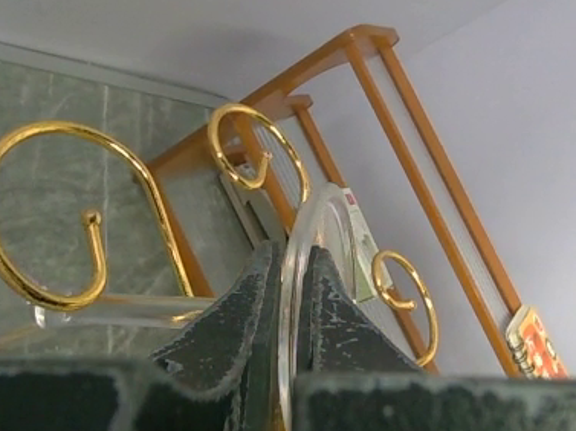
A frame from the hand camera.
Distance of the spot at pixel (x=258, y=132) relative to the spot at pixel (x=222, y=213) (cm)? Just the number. 17.7
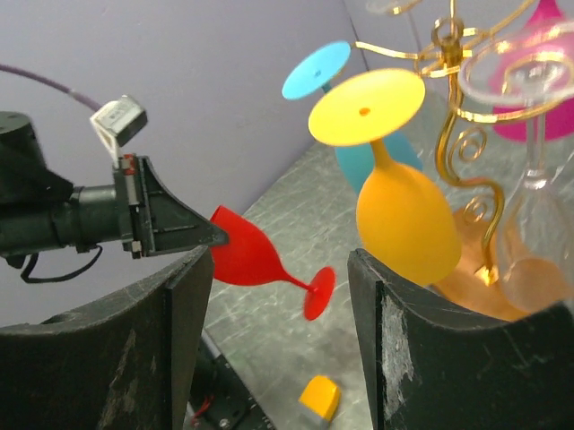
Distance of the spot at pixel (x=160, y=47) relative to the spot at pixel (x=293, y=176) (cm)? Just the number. 37.6
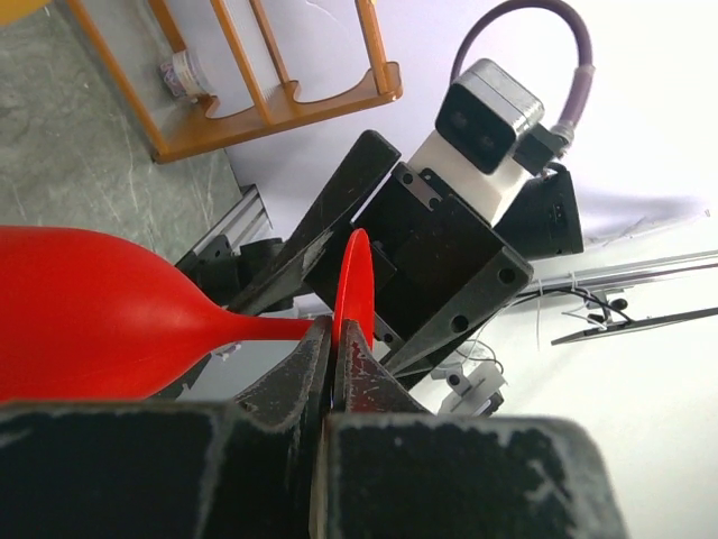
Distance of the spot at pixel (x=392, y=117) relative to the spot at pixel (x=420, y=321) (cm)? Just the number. 57.1
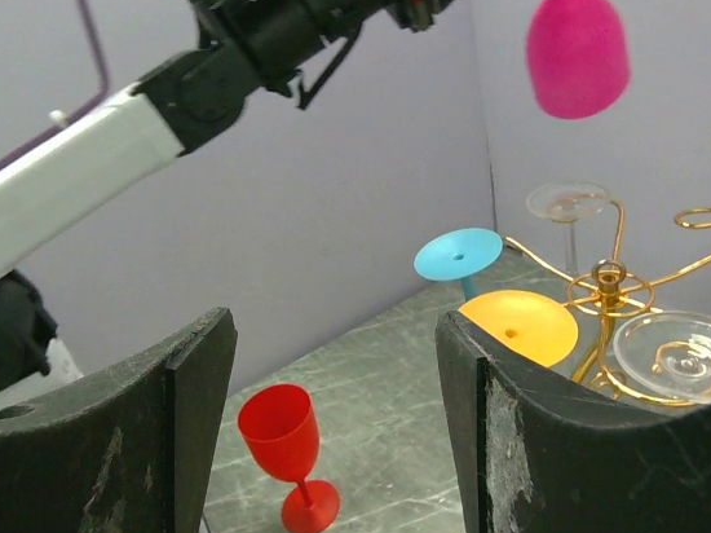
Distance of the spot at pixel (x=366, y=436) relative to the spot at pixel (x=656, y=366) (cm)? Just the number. 49.9
